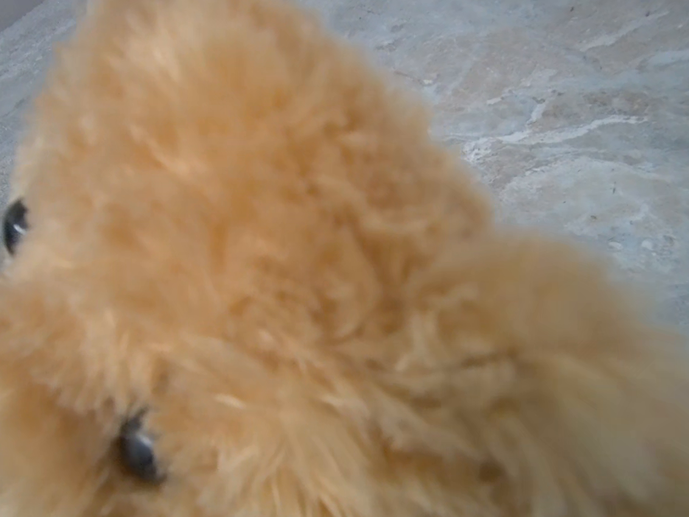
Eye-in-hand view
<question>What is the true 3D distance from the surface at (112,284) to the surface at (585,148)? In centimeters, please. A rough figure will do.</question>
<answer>It comes to 33 cm.</answer>
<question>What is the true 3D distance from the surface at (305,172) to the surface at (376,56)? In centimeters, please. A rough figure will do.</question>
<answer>It comes to 37 cm.</answer>
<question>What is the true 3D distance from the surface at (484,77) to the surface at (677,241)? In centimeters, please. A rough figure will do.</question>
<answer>It comes to 18 cm.</answer>
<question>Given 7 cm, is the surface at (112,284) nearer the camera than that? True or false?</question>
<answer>True.</answer>
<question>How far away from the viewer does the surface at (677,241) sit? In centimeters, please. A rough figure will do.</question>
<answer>Looks like 27 cm.</answer>
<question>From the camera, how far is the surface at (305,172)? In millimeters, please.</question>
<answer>The depth is 57 mm.</answer>
